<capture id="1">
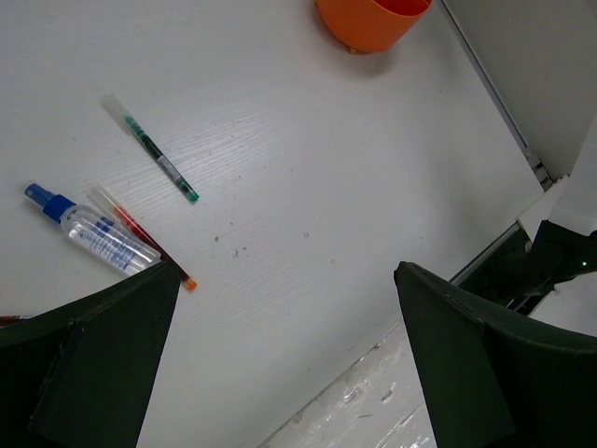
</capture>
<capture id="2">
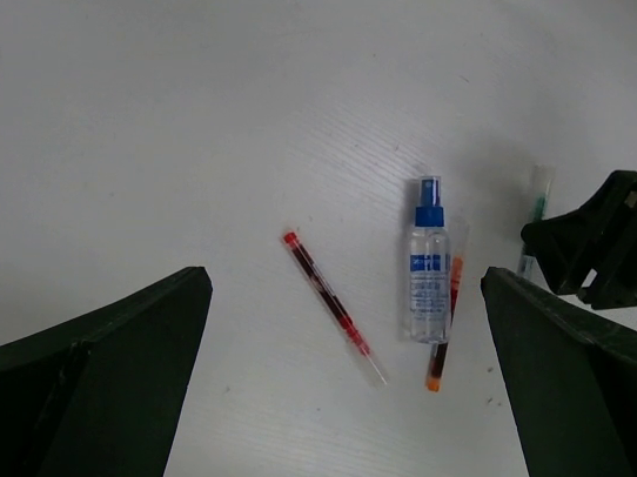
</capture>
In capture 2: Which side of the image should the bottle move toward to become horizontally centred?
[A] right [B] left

B

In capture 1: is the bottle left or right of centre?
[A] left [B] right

A

